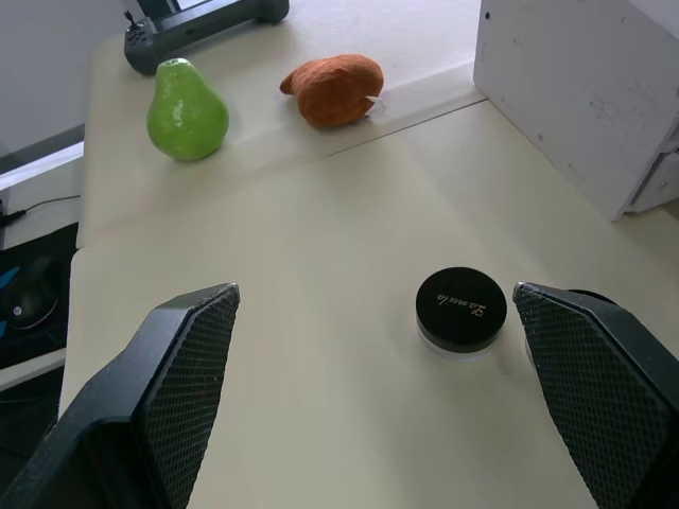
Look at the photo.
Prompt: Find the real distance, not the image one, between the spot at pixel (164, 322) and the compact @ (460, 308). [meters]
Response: 0.201

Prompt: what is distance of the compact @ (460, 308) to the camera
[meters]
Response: 0.245

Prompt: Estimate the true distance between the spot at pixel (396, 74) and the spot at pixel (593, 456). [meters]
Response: 0.424

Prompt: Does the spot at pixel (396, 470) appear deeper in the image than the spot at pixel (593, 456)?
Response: Yes

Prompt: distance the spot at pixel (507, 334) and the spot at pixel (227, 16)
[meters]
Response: 0.503

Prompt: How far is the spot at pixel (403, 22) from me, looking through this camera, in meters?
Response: 0.491

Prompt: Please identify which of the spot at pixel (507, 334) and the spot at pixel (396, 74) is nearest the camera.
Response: spot at pixel (507, 334)

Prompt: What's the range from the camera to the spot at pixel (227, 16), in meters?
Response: 0.522

